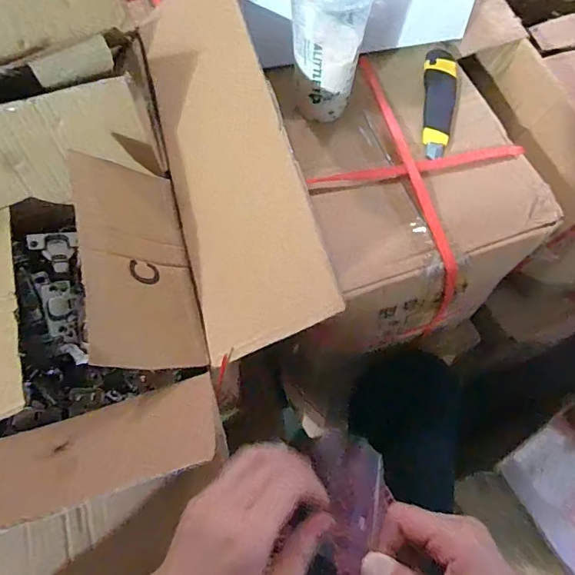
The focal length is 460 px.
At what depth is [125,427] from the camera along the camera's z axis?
38.8 centimetres

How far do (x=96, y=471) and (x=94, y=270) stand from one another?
0.542ft

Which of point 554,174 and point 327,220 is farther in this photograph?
point 554,174

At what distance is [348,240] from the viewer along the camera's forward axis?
49.6 centimetres

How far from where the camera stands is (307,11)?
0.444 meters

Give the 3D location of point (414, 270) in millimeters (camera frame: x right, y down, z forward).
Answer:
(132, -18, 480)

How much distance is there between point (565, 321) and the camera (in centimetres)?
76.7

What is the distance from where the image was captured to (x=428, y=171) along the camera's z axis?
1.752 ft

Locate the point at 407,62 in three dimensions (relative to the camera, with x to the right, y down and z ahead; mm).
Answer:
(155, -292, 598)

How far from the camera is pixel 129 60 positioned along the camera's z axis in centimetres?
58.9

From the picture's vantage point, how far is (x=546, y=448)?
74.3 cm

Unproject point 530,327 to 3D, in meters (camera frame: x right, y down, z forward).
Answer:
(0.411, 0.068, 0.779)

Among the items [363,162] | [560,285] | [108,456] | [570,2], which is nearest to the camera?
[108,456]

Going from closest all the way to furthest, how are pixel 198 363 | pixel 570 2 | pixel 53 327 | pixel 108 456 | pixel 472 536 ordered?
pixel 472 536 → pixel 108 456 → pixel 198 363 → pixel 53 327 → pixel 570 2

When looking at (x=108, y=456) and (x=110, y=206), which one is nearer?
(x=108, y=456)

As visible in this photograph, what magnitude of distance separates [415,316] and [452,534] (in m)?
0.273

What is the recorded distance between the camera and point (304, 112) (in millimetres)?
566

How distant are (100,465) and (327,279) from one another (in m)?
0.241

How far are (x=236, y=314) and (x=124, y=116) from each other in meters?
0.231

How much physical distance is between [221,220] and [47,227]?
211 mm

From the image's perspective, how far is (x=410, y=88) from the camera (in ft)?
1.901

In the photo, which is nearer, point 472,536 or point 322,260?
point 472,536

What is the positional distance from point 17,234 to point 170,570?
37.5 cm
